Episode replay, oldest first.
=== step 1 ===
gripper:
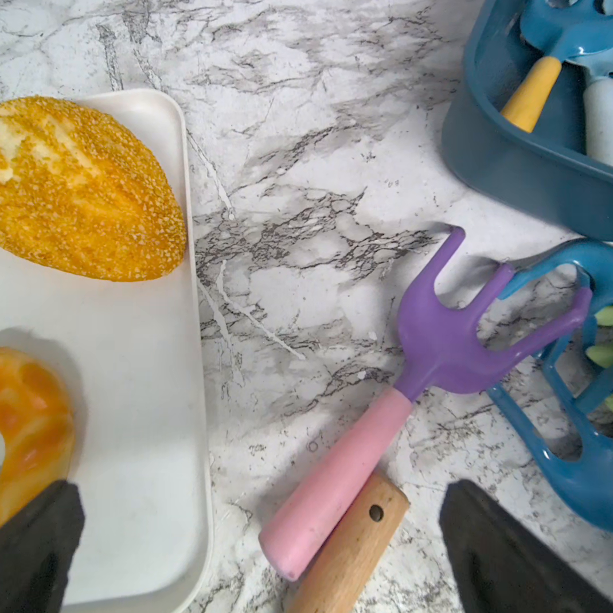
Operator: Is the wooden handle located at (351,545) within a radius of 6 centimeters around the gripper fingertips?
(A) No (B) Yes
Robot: A
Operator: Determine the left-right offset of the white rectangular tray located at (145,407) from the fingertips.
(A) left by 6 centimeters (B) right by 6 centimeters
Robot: A
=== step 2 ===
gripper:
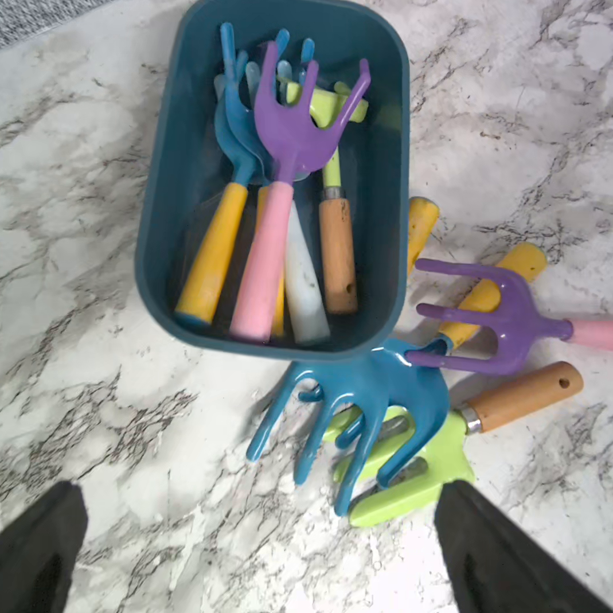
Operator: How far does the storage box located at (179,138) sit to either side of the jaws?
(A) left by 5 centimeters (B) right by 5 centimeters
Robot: A
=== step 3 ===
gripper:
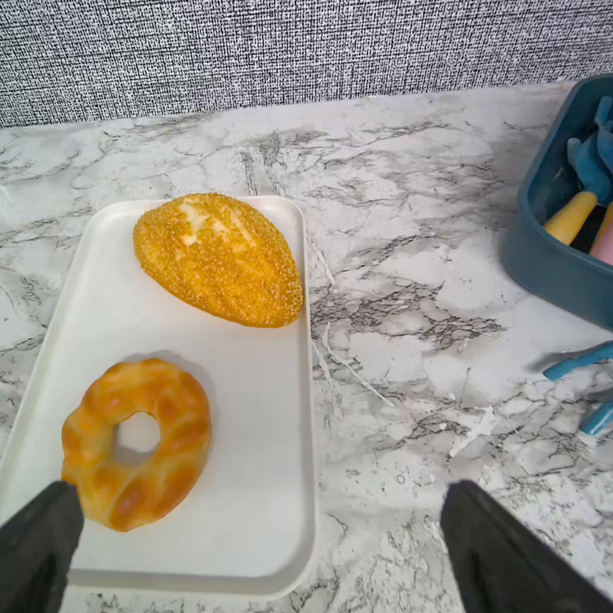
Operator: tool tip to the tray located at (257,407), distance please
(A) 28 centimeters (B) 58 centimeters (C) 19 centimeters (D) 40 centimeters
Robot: C
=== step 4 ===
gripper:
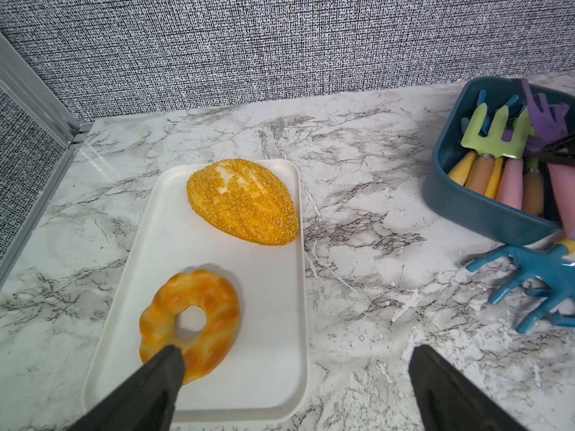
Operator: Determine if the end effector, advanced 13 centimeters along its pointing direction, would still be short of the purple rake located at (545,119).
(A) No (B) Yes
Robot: B
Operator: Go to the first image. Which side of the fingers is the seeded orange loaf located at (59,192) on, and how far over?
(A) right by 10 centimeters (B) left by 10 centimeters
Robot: B
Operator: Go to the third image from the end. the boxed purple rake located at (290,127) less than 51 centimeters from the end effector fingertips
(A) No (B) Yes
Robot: B
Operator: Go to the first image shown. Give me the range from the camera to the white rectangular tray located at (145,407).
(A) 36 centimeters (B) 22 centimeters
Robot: B
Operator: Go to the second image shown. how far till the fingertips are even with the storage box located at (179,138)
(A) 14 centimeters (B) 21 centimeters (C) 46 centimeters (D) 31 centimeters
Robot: B
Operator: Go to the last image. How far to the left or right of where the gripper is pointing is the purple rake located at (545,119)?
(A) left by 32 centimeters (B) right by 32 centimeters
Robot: B
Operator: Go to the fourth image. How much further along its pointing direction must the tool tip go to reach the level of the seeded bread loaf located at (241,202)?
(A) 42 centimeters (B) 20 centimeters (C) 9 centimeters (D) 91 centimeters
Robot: B
